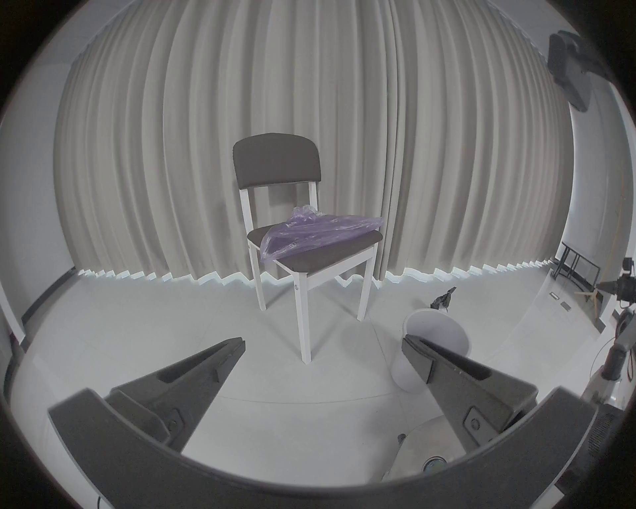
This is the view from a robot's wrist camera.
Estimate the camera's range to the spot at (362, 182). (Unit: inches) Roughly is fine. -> 34
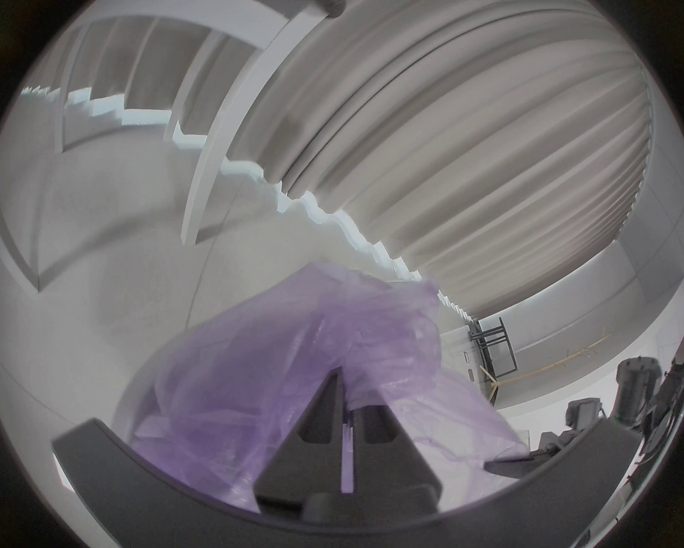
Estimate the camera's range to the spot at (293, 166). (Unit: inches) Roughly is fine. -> 20
